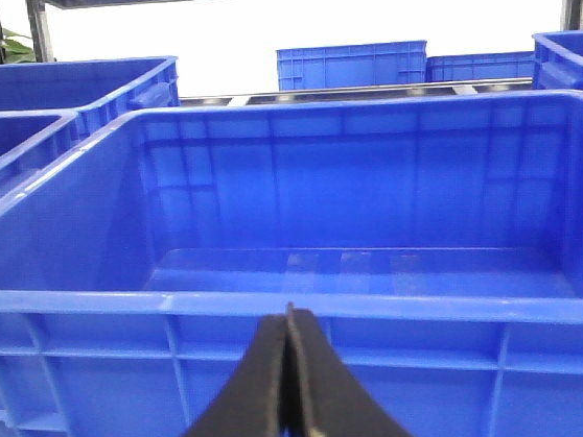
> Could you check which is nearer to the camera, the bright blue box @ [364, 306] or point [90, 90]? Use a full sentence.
For the bright blue box @ [364, 306] versus point [90, 90], closer to the camera is the bright blue box @ [364, 306].
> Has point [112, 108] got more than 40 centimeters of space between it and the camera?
yep
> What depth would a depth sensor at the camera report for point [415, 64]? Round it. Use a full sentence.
The image puts point [415, 64] at a depth of 147 centimeters.
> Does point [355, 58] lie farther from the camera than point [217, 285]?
yep
